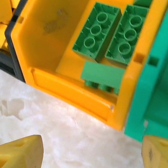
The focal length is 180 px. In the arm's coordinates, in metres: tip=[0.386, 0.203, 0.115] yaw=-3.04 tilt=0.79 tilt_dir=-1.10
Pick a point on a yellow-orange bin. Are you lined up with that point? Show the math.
Yellow-orange bin: at (60, 43)
Spot straight below the gripper: (125, 135)
Error right in the image: about -0.070 m
Error up in the image: about 0.106 m
Image right, in the arm's axes = (cos(yaw), sin(yaw)) = (cos(-3.04), sin(-3.04)) = (-0.995, -0.101)
Image up, in the arm's axes = (-sin(yaw), cos(yaw)) = (0.101, -0.995)
Move = error right * image right + error up * image up = -0.070 * (-0.995, -0.101) + 0.106 * (0.101, -0.995) = (0.080, -0.098) m
Goal = tip + move = (0.386, 0.203) + (0.080, -0.098) = (0.466, 0.105) m
Distance to move = sqrt(0.080^2 + (-0.098)^2) = 0.127 m
Lined up (within 0.02 m)? 0.127 >= 0.02, so no
